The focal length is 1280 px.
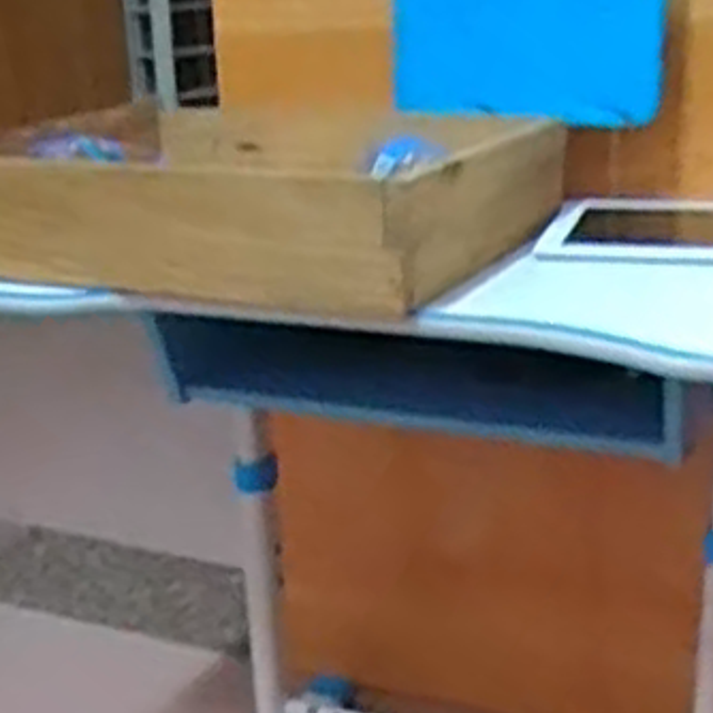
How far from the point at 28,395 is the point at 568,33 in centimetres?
124.0

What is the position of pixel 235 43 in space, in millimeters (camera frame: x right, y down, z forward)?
(-126, -322, 1373)

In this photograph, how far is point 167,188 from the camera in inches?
38.67

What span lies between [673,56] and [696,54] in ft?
0.071

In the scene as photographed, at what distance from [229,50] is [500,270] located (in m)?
0.496

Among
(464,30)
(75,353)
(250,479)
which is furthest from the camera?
(75,353)

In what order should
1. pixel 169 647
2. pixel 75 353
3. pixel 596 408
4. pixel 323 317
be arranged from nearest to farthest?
pixel 323 317 < pixel 596 408 < pixel 169 647 < pixel 75 353

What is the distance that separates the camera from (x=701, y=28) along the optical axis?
1221 mm

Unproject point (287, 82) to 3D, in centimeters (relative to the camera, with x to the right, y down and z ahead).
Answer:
(-7.1, -27.7, 134.1)

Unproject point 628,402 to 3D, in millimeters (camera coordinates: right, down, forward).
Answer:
(229, 39, 1083)

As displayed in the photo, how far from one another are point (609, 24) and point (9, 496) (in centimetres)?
145.9

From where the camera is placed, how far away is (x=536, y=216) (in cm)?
112.6

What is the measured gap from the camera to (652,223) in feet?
4.224

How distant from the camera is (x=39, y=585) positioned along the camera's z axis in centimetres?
205.2

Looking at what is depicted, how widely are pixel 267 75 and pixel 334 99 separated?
8.3 cm

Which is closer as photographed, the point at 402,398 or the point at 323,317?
the point at 323,317

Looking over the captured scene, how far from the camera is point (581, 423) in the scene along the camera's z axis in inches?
44.19

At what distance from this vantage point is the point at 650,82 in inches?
47.23

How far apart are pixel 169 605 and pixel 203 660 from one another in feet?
0.647

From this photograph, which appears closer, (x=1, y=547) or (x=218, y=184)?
(x=218, y=184)

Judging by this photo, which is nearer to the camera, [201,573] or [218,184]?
[218,184]

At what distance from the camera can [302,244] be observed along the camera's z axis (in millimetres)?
967

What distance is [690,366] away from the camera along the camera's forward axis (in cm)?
90.0
